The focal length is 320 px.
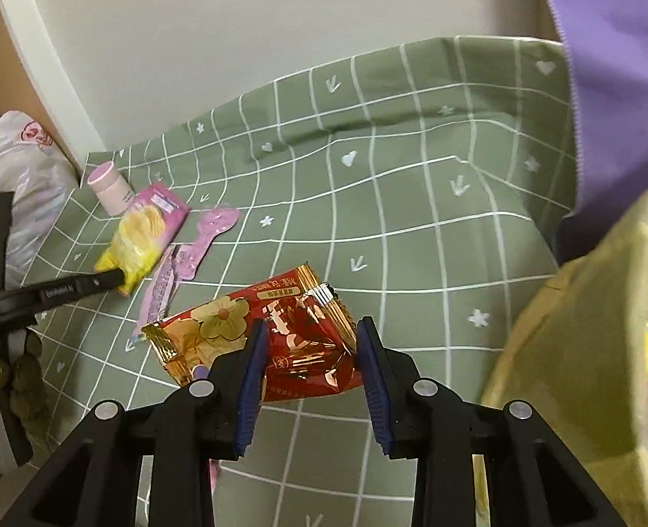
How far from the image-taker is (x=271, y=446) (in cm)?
18.4

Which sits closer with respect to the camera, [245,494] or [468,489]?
[468,489]

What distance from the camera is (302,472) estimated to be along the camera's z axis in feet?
0.558

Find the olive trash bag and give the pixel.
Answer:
[587,314]

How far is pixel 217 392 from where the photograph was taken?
76 millimetres

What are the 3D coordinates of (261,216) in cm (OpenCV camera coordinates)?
(-6.3, -4.8, 32.4)

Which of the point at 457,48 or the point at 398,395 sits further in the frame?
the point at 457,48

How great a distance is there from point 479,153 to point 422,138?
0.168ft

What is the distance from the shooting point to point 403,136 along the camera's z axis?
0.858 feet

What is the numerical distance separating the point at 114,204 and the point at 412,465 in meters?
0.468

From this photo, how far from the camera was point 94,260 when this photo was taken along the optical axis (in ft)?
1.132

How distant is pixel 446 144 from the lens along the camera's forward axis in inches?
9.38

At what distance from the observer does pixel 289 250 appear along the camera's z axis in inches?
11.39

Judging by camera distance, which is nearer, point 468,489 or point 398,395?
point 468,489

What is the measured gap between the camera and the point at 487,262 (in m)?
0.212

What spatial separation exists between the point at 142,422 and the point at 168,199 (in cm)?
32.5

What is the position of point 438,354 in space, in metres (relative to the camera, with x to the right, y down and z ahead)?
(0.076, 0.061, 0.200)

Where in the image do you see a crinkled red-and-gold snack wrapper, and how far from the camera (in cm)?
(276, 339), 12.2 cm

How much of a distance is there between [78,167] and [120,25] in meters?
0.245
